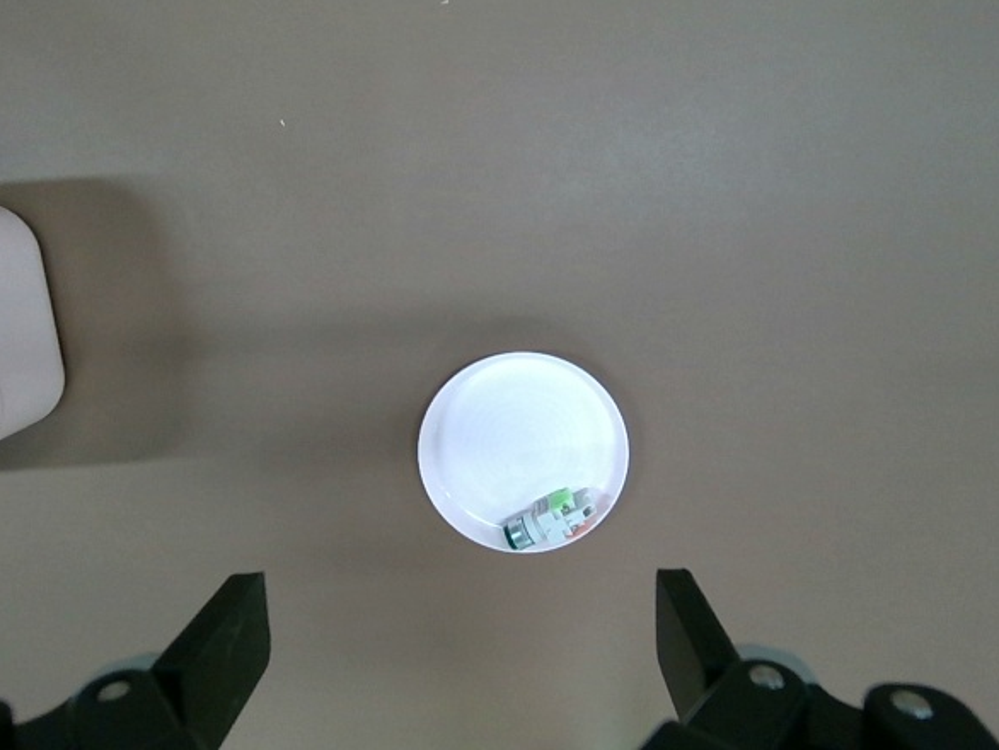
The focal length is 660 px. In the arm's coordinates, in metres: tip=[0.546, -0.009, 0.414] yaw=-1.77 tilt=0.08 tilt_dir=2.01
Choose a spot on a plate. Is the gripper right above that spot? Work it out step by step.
Plate: pixel (522, 426)
Where the gripper would land: (516, 334)
Offset right in the picture ~ 0.004 m
Offset up in the picture ~ -0.083 m
Picture right, in the arm's axes = (cos(yaw), sin(yaw)) = (cos(-1.77), sin(-1.77)) = (-0.198, -0.980)
Picture up, in the arm's axes = (-sin(yaw), cos(yaw)) = (0.980, -0.198)
Move = offset right * picture right + offset up * picture up = 0.004 * (-0.198, -0.980) + (-0.083) * (0.980, -0.198) = (-0.082, 0.013) m
Goal = tip + move = (0.546, -0.009) + (-0.082, 0.013) = (0.464, 0.004) m
Distance to move = sqrt((-0.082)**2 + 0.013**2) = 0.083 m
Lined up (within 0.02 m)? 0.083 >= 0.02, so no
